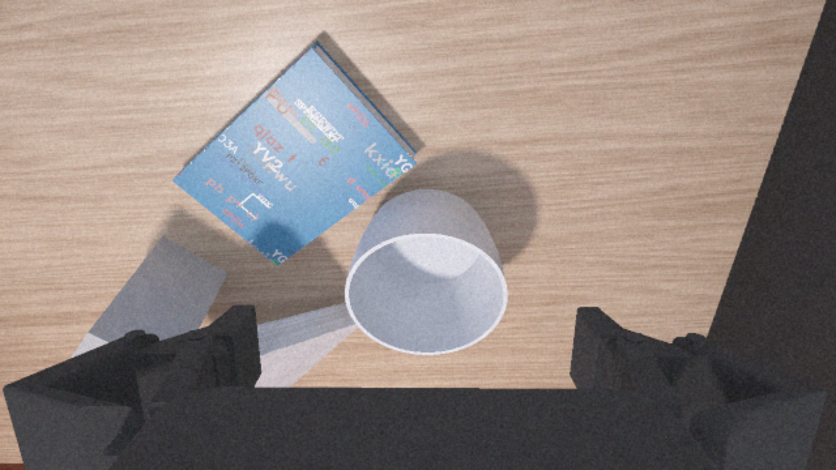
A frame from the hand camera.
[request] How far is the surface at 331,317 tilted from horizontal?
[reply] 90°
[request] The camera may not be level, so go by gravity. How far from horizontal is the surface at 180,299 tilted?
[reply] 90°
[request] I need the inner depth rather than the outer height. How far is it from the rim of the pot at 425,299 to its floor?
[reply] 88 mm
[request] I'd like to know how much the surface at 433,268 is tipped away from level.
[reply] 0°
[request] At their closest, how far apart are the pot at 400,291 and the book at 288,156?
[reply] 16 mm
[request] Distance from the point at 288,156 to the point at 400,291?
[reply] 183 mm
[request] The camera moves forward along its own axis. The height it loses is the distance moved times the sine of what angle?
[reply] 55°
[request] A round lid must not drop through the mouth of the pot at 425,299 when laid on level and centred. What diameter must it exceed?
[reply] 134 mm
